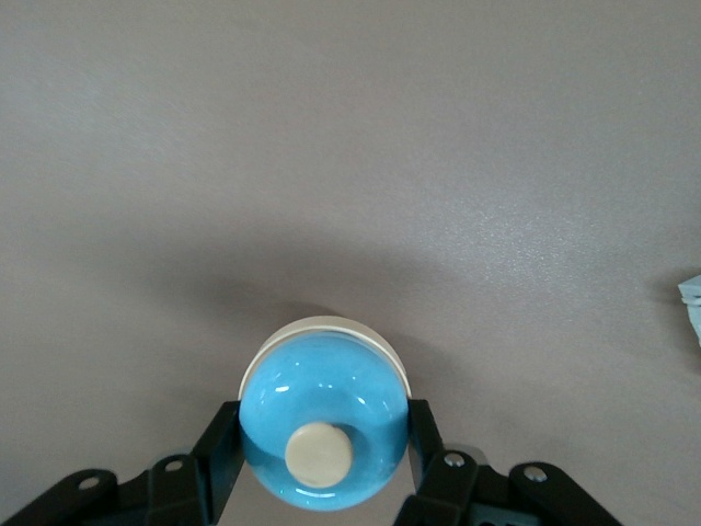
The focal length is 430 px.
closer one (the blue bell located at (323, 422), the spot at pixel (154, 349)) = the blue bell located at (323, 422)
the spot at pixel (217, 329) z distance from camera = 19.7 cm
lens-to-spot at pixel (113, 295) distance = 20.2 cm
